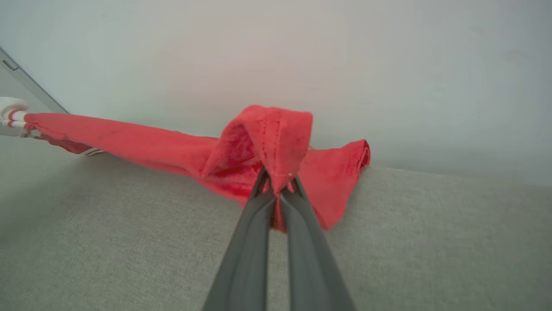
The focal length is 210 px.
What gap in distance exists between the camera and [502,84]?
26.7cm

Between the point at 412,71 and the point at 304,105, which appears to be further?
the point at 304,105

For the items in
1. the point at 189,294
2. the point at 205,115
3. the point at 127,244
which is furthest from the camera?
the point at 205,115

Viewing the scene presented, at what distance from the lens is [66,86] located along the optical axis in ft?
1.77

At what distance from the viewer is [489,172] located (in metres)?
0.37

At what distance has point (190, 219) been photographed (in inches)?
9.51

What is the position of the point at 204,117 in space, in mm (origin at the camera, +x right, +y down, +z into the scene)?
(-159, -78, 474)

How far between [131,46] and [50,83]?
0.39 meters

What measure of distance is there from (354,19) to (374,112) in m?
0.15

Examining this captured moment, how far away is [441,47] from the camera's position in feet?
0.85

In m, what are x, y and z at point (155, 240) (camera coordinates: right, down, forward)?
(-0.131, 0.098, 0.228)

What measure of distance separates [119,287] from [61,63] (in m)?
0.57

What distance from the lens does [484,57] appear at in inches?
9.95

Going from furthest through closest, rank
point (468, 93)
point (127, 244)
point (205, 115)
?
point (205, 115) → point (468, 93) → point (127, 244)

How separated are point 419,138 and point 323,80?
0.20m

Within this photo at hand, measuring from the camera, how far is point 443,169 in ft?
1.29

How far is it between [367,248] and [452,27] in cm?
27.5

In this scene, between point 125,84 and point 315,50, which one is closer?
point 315,50

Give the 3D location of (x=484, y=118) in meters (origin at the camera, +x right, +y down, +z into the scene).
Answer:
(0.317, -0.051, 0.306)

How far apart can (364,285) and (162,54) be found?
457 millimetres

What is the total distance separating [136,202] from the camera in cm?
27.2

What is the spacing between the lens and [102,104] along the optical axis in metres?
0.55
